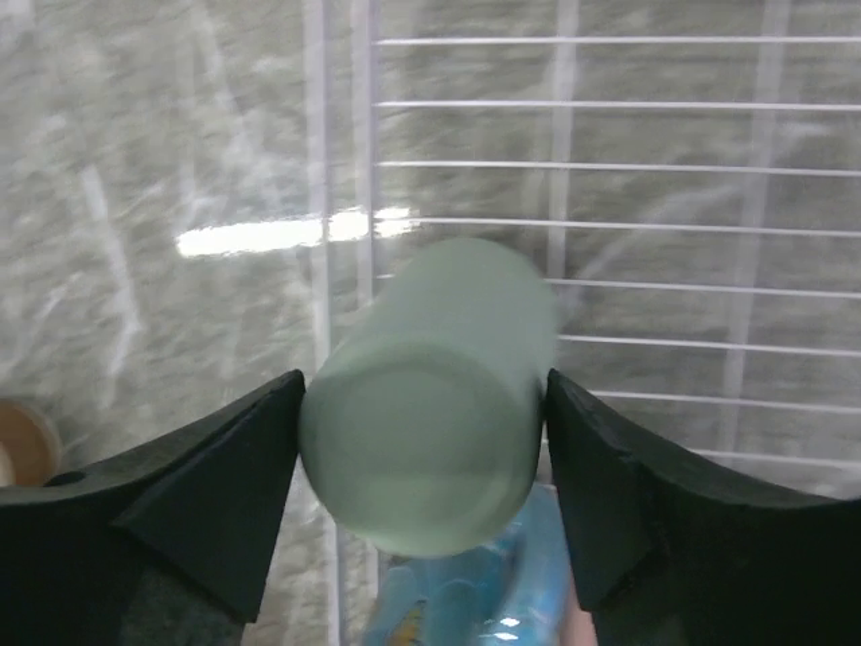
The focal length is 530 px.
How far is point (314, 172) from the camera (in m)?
0.295
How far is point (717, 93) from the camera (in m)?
0.262
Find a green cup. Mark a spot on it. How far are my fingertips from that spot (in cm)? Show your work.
Where the fingertips would meet: at (421, 386), depth ≈ 14.9 cm
Green cup: at (420, 427), depth ≈ 12.8 cm
Ahead = object depth − fingertip depth = 12.8 − 14.9 = -2.1 cm
Right of the fingertips ≈ 0.0 cm
Down from the fingertips ≈ 0.7 cm
Distance = √(ahead² + right² + down²) = √((-2.1)² + 0.0² + 0.7²) = 2.2 cm
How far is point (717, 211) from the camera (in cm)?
27.3
